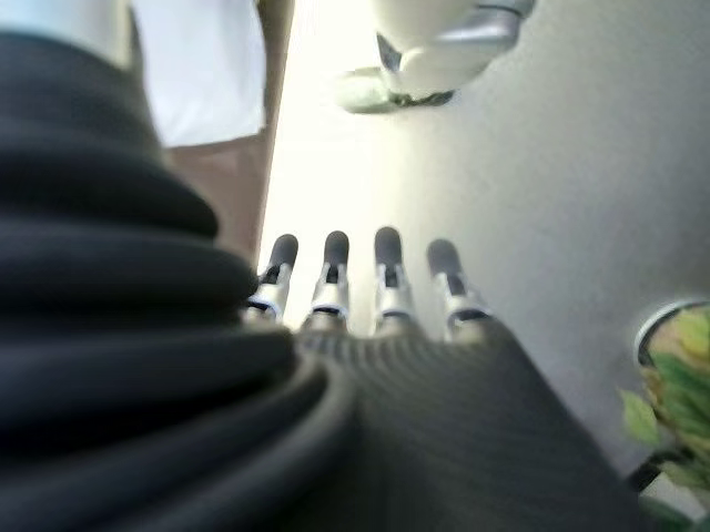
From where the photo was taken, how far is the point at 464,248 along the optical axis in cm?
55.1

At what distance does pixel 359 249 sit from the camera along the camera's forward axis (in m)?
0.545

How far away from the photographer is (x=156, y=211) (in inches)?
2.55

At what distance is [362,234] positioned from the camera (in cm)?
54.2

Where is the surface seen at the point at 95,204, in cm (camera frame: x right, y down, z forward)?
(-3.8, -0.7, 5.8)

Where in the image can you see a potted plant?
(670,376)

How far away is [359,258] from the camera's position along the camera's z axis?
1.797ft

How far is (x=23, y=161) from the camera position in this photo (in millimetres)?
51

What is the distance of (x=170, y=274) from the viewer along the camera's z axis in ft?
0.192

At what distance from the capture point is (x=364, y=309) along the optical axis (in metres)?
0.560
